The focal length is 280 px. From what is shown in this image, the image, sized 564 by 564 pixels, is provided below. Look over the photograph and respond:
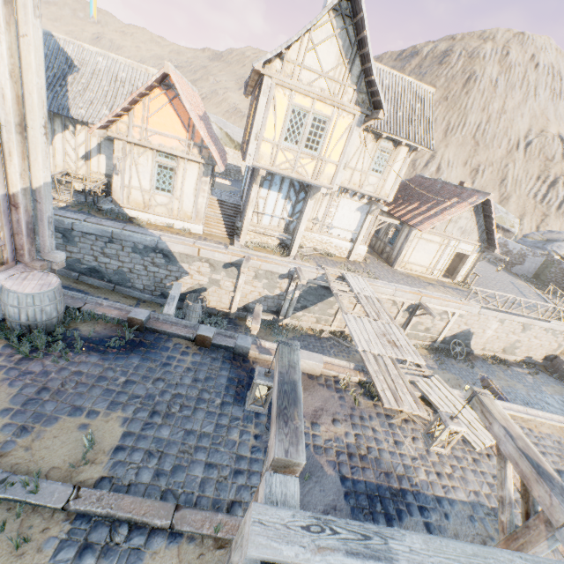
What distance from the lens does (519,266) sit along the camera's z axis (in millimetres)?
31656

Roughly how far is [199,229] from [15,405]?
34.2 ft

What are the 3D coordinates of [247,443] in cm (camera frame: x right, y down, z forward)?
(-66, 307, 536)

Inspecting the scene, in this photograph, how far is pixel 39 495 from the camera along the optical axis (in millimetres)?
3811

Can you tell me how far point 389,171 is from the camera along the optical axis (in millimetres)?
15328

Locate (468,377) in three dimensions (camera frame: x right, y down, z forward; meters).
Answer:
(10.56, 5.42, 15.98)

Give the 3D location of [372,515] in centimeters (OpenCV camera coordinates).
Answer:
(156, 405, 488)

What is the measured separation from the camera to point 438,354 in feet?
56.6

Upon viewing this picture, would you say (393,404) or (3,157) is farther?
(393,404)

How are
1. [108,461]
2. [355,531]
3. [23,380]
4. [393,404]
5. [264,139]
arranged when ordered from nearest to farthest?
[355,531]
[108,461]
[23,380]
[393,404]
[264,139]

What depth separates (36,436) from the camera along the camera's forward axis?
4453 mm

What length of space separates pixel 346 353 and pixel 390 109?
1272 centimetres

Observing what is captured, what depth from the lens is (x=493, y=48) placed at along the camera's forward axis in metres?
71.4

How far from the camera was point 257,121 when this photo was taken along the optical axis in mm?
10641

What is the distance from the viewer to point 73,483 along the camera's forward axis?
408cm

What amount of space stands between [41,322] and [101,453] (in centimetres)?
323

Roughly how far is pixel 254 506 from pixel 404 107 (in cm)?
1803

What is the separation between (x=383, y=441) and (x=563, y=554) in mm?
3490

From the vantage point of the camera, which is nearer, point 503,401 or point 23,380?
point 23,380

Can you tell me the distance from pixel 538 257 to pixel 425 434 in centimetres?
3667

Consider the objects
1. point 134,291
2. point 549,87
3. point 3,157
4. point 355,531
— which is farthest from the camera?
point 549,87

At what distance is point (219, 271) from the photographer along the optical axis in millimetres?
13328

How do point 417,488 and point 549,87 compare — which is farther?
point 549,87
